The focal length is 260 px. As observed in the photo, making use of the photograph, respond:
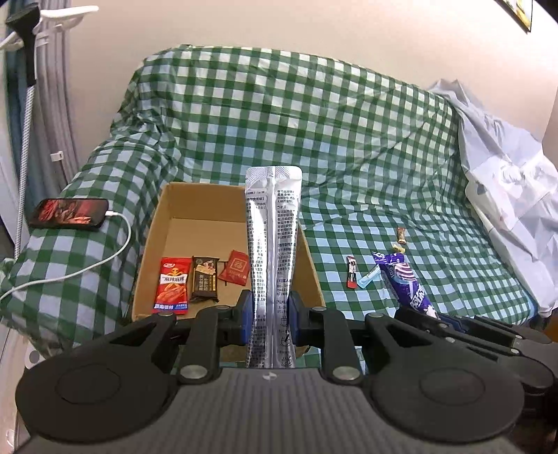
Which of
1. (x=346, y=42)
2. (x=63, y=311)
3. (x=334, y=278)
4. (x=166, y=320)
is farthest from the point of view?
(x=346, y=42)

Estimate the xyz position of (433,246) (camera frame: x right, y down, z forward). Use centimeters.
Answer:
(52.8, 4.0, 72.6)

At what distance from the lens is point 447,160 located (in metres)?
0.879

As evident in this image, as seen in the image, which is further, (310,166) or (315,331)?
(310,166)

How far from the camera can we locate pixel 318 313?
100 millimetres

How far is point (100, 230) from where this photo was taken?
378 millimetres

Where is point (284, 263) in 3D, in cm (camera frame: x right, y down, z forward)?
(0.7, 1.6, 13.6)

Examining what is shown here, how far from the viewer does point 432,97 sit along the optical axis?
0.767 meters

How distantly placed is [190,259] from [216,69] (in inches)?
21.74

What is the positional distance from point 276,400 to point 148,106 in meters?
0.825

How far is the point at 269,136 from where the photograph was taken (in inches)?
29.83

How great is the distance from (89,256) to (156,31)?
801 millimetres

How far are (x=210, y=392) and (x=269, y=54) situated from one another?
2.733 feet

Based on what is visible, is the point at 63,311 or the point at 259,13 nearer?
the point at 63,311

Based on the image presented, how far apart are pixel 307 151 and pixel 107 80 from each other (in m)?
0.807

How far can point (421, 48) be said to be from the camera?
735 mm

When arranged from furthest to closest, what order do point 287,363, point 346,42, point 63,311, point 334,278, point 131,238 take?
point 346,42 > point 334,278 > point 131,238 > point 63,311 > point 287,363

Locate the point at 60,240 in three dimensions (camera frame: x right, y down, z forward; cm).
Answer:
(-34.0, 1.1, 31.8)

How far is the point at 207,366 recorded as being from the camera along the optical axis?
0.062 m

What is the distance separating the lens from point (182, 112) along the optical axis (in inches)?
26.81

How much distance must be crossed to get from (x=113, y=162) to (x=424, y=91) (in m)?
1.060

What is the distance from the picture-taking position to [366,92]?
0.732 metres

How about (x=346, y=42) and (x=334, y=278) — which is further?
(x=346, y=42)
